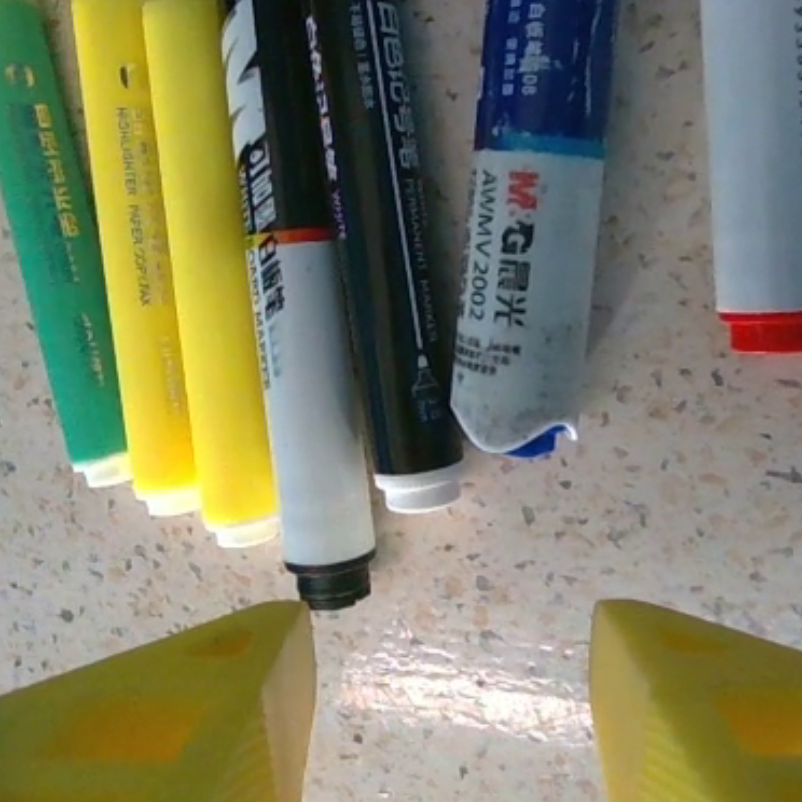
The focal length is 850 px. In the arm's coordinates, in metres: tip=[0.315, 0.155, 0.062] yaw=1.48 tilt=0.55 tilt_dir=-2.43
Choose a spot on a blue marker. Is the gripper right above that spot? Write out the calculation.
Blue marker: pixel (533, 171)
Going straight down, the gripper lands at: (574, 514)
Error right in the picture ≈ -0.001 m
Error up in the picture ≈ 0.054 m
Picture right, in the arm's axes = (cos(yaw), sin(yaw)) = (cos(1.48), sin(1.48)) = (0.091, 0.996)
Picture up, in the arm's axes = (-sin(yaw), cos(yaw)) = (-0.996, 0.091)
Move = error right × picture right + error up × picture up = -0.001 × (0.091, 0.996) + 0.054 × (-0.996, 0.091) = (-0.054, 0.004) m
Target = tip + move = (0.315, 0.155) + (-0.054, 0.004) = (0.261, 0.159) m
Distance to move = √((-0.054)² + 0.004²) = 0.054 m
Lined up (within 0.02 m)? 0.054 ≥ 0.02, so no
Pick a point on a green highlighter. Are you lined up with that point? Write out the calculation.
Green highlighter: pixel (37, 236)
Going straight down, the gripper lands at: (574, 514)
Error right in the picture ≈ -0.104 m
Error up in the picture ≈ 0.047 m
Picture right, in the arm's axes = (cos(yaw), sin(yaw)) = (cos(1.48), sin(1.48)) = (0.091, 0.996)
Picture up, in the arm's axes = (-sin(yaw), cos(yaw)) = (-0.996, 0.091)
Move = error right × picture right + error up × picture up = -0.104 × (0.091, 0.996) + 0.047 × (-0.996, 0.091) = (-0.056, -0.099) m
Target = tip + move = (0.315, 0.155) + (-0.056, -0.099) = (0.259, 0.056) m
Distance to move = √((-0.056)² + (-0.099)²) = 0.114 m
Lined up (within 0.02 m)? 0.114 ≥ 0.02, so no
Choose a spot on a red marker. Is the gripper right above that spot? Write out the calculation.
Red marker: pixel (764, 87)
Going straight down, the gripper lands at: (574, 514)
Error right in the picture ≈ 0.029 m
Error up in the picture ≈ 0.064 m
Picture right, in the arm's axes = (cos(yaw), sin(yaw)) = (cos(1.48), sin(1.48)) = (0.091, 0.996)
Picture up, in the arm's axes = (-sin(yaw), cos(yaw)) = (-0.996, 0.091)
Move = error right × picture right + error up × picture up = 0.029 × (0.091, 0.996) + 0.064 × (-0.996, 0.091) = (-0.061, 0.035) m
Target = tip + move = (0.315, 0.155) + (-0.061, 0.035) = (0.254, 0.190) m
Distance to move = √((-0.061)² + 0.035²) = 0.070 m
Lined up (within 0.02 m)? 0.070 ≥ 0.02, so no
